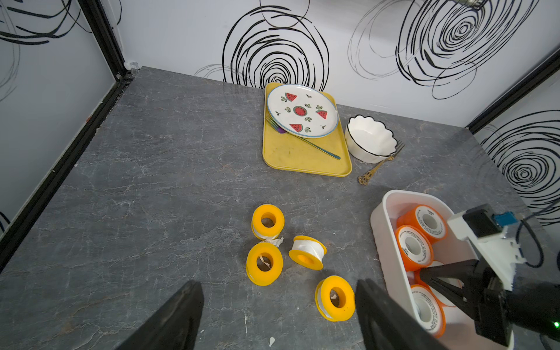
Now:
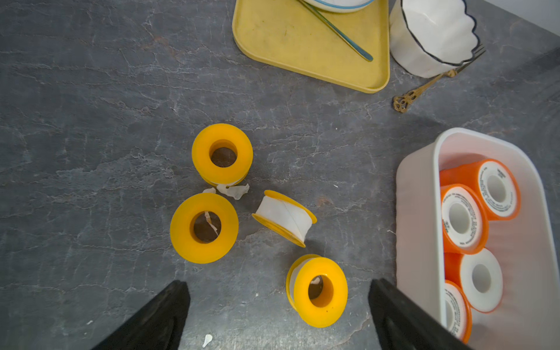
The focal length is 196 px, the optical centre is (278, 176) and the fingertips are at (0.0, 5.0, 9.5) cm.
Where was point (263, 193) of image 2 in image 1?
[291, 241]
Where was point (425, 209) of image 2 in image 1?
[388, 240]
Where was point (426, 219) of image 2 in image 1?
[390, 245]
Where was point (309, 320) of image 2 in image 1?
[335, 317]
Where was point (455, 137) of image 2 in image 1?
[393, 195]
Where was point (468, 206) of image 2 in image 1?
[416, 238]
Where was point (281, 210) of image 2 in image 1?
[306, 244]
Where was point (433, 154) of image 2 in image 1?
[382, 206]
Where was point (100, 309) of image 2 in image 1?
[207, 322]
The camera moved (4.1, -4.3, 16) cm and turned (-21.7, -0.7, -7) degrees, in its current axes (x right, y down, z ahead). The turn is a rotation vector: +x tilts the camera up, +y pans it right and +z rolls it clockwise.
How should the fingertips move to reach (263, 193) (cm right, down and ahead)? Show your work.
Match in image 1: (291, 241)
Lens distortion: small, but non-square pixels can throw off triangulation
Estimated depth ~ 21.9 cm
Right of the camera ~ -1.7 cm
Down from the camera ~ 1.7 cm
Offset = (right, down, depth) - fingertips = (-1.7, 1.7, 21.9) - (0.0, 5.0, 9.5) = (-1.7, -3.3, 12.4) cm
Between the fingers? no
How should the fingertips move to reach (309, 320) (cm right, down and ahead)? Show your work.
Match in image 1: (335, 317)
Lens distortion: small
With the camera's turn undone = (335, 317) rotated by (21.7, 0.7, 7) degrees = (317, 230)
Shift in y = 230 - 320 = -90 px
Pixels from centre = 230 - 176 = 54 px
Depth = (focal length * move down - pixels from centre * move ahead) / shift = (196 * (-4.3) - 54 * 16) / (-90) = (-842.8 - 864) / (-90) = -1706.8 / (-90) = 19.0 cm
Right of the camera ~ 3.1 cm
Down from the camera ~ 13.1 cm
Offset = (right, down, depth) - fingertips = (3.1, 13.1, 19.0) - (0.0, 5.0, 9.5) = (3.1, 8.1, 9.5) cm
Between the fingers? no
